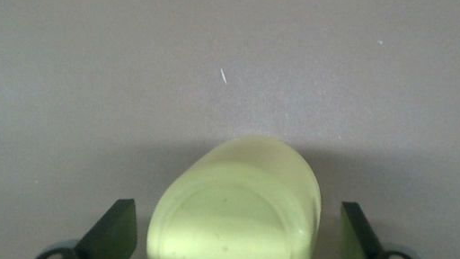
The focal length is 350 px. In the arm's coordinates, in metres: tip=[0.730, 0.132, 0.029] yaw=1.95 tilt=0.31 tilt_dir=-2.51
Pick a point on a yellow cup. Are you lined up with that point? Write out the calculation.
Yellow cup: pixel (233, 228)
Going straight down, the gripper lands at: (241, 210)
Error right in the picture ≈ 0.004 m
Error up in the picture ≈ 0.003 m
Picture right, in the arm's axes = (cos(yaw), sin(yaw)) = (cos(1.95), sin(1.95)) = (-0.370, 0.929)
Picture up, in the arm's axes = (-sin(yaw), cos(yaw)) = (-0.929, -0.370)
Move = error right · picture right + error up · picture up = 0.004 · (-0.370, 0.929) + 0.003 · (-0.929, -0.370) = (-0.004, 0.003) m
Target = tip + move = (0.730, 0.132) + (-0.004, 0.003) = (0.726, 0.135) m
Length of the move = √((-0.004)² + 0.003²) = 0.005 m
Lined up (within 0.02 m)? 0.005 < 0.02, so yes
